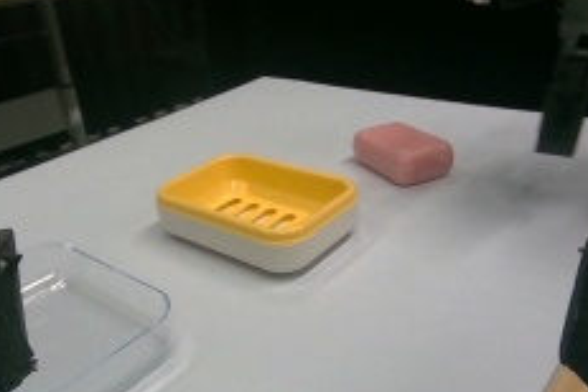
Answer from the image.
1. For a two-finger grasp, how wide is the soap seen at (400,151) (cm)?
Approximately 8.1 cm.
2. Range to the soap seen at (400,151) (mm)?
Approximately 449 mm.
